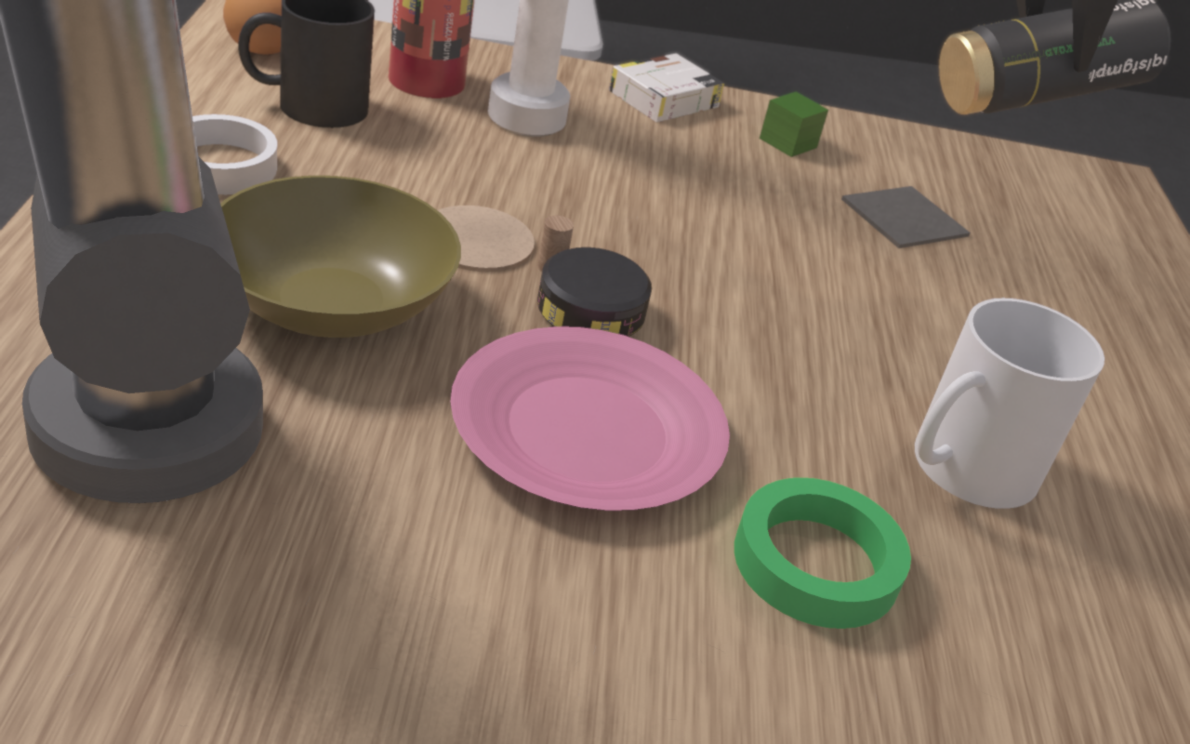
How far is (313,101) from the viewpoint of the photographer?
112.0 cm

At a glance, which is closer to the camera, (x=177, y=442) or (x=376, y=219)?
(x=177, y=442)

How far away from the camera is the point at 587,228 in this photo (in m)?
1.075

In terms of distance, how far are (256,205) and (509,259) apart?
0.200 meters

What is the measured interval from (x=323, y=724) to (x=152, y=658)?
99 millimetres

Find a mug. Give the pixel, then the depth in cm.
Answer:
(319,59), 109.6 cm

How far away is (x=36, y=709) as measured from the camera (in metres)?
0.623

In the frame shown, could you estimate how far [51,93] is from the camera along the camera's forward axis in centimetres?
60.5

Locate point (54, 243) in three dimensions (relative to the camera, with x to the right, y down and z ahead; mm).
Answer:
(-284, -68, 659)

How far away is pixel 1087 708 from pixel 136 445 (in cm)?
57.7

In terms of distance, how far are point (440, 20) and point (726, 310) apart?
40.6 centimetres

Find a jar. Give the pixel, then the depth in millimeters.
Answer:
(1047,59), 860 millimeters

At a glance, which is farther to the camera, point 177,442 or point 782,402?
point 782,402

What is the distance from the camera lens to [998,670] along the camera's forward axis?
0.751 meters

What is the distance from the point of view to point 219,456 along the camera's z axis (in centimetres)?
74.7

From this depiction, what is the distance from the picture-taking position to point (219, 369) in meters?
0.795

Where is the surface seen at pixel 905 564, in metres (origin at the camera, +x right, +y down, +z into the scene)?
(0.192, 0.119, 0.774)

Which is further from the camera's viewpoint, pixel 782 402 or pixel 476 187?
pixel 476 187

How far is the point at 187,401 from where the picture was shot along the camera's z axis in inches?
29.35
